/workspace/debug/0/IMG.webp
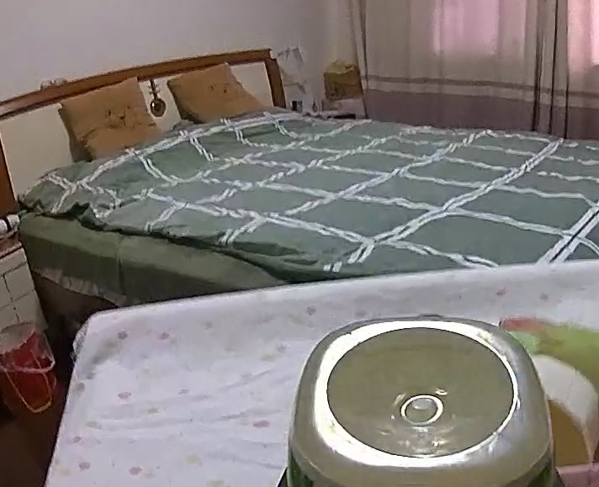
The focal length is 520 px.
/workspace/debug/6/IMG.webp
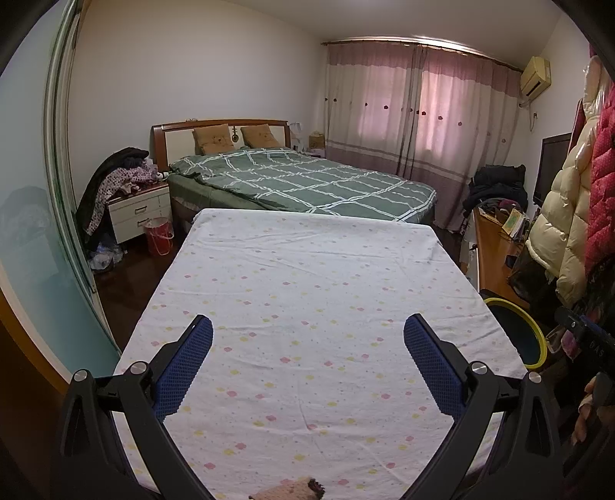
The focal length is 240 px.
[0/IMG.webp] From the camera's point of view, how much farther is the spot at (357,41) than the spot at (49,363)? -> approx. 6.0 feet
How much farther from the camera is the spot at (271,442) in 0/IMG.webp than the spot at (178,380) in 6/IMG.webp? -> 0.8 feet
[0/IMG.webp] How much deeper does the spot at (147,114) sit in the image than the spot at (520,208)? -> approx. 3.8 feet
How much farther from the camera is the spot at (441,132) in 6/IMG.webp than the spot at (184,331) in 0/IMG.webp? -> 6.4 feet
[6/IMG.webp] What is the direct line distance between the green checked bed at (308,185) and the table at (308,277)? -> approx. 4.4 feet
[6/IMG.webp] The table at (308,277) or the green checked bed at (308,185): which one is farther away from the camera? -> the green checked bed
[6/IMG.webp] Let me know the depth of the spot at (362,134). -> approx. 10.0 feet
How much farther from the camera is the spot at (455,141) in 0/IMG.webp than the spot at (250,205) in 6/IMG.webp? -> 2.9 feet
